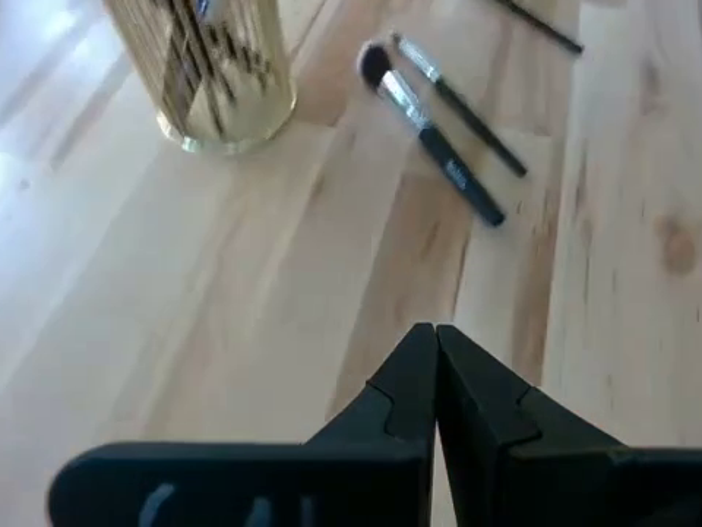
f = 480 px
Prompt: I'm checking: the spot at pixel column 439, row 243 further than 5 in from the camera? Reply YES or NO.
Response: YES

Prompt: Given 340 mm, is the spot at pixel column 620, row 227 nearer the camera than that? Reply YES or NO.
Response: YES

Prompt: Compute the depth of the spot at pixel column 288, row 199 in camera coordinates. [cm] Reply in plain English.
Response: The estimated depth of the spot at pixel column 288, row 199 from the camera is 25.5 cm.

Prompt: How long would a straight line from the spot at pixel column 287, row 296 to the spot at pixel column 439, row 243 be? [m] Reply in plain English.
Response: The segment joining the spot at pixel column 287, row 296 and the spot at pixel column 439, row 243 has a length of 0.080 m.

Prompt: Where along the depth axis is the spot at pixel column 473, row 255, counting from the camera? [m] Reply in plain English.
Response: The spot at pixel column 473, row 255 lies at roughly 0.235 m from the camera.

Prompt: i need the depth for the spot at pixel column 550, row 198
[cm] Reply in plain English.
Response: The spot at pixel column 550, row 198 appears at a camera distance of 25.0 cm.

